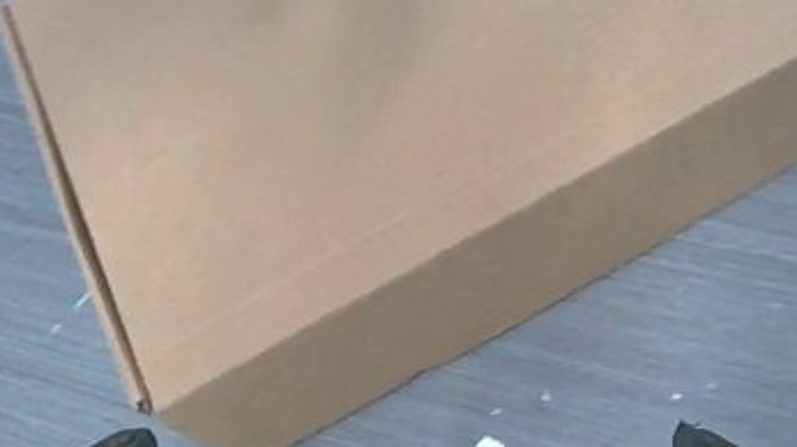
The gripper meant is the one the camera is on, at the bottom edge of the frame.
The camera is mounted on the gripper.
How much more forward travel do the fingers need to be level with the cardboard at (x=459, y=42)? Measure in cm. 18 cm
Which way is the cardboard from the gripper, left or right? right
